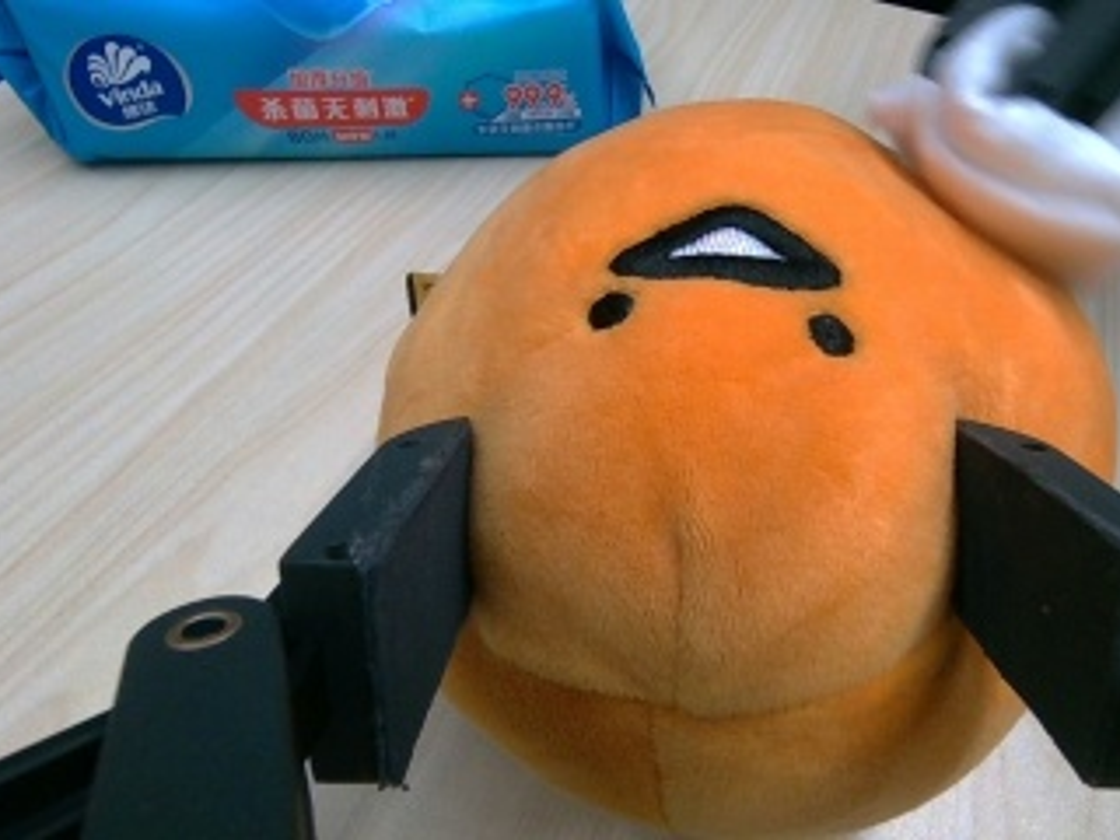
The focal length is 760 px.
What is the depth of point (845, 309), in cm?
9.0
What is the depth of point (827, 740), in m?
0.077
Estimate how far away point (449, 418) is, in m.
0.092
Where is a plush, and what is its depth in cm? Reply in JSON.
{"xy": [715, 330], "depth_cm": 8.5}
